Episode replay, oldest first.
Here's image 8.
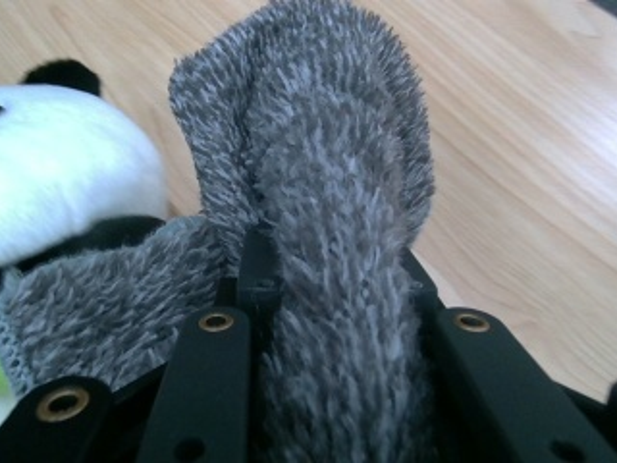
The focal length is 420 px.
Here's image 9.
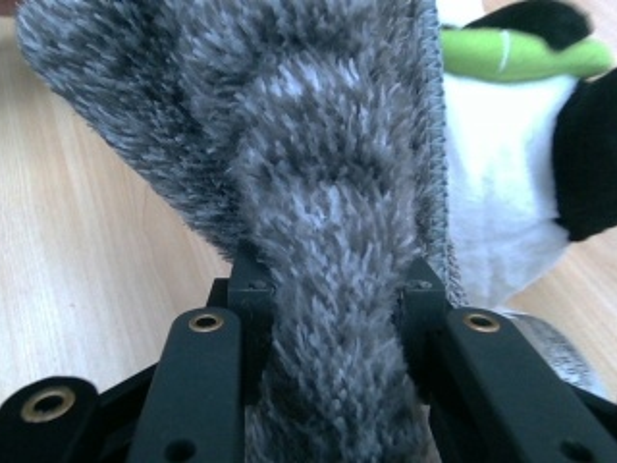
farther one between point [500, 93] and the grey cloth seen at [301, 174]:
point [500, 93]
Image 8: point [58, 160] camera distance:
13.4 cm
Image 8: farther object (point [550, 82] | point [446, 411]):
point [550, 82]
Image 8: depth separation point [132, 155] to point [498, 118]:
8.8 cm
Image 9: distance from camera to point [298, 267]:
8.0 cm
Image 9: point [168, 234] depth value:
24.8 cm
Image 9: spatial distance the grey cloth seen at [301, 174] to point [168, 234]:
18.5 cm
